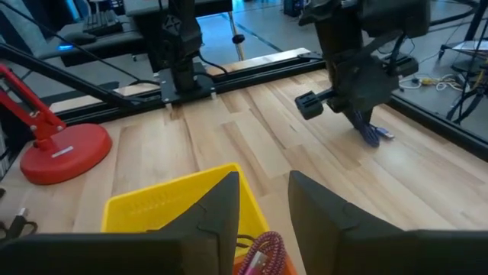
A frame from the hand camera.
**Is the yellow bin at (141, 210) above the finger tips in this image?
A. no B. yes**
A

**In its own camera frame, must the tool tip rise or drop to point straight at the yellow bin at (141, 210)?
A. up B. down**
B

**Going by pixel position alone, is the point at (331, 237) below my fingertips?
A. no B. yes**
B

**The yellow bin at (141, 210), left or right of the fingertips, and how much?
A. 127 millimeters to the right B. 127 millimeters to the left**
B

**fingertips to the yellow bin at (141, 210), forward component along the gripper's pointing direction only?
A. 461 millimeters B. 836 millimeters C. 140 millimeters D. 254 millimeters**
C

